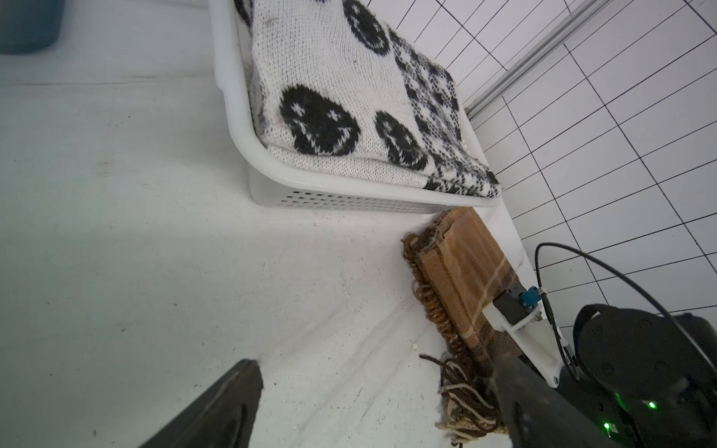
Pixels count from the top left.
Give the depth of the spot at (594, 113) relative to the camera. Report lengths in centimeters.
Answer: 58.3 cm
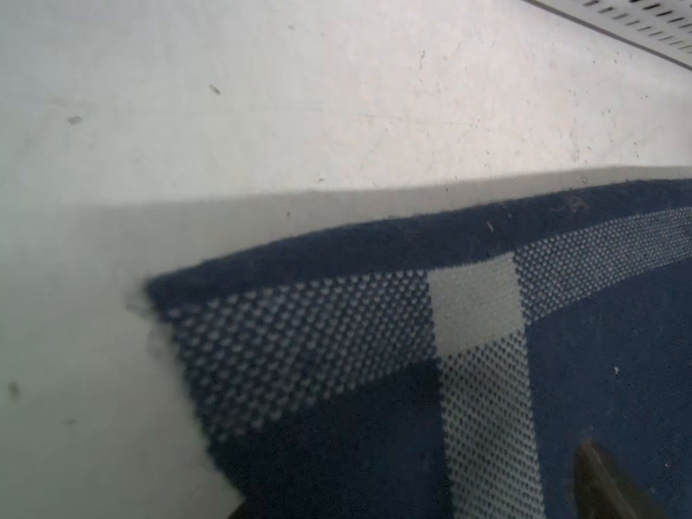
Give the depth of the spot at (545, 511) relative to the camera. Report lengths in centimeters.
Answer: 10.9 cm
